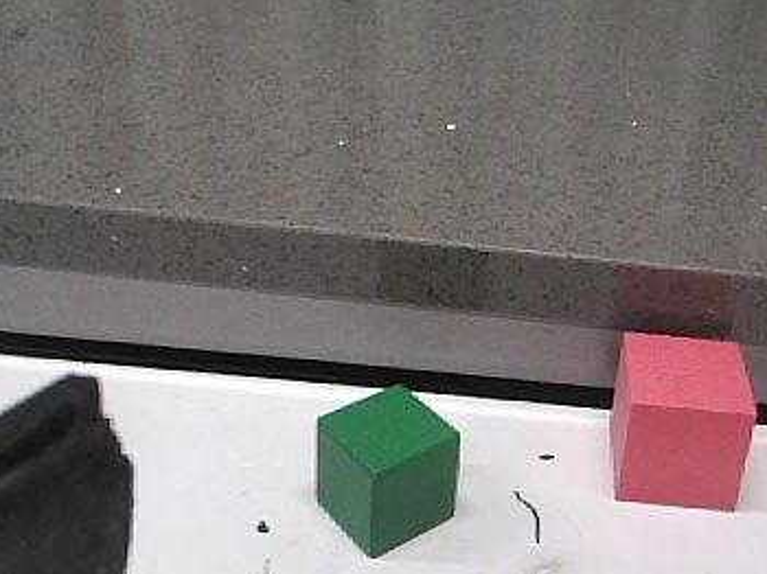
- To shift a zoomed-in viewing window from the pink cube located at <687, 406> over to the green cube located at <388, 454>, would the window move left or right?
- left
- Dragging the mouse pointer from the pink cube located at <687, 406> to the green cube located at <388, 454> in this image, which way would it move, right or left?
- left
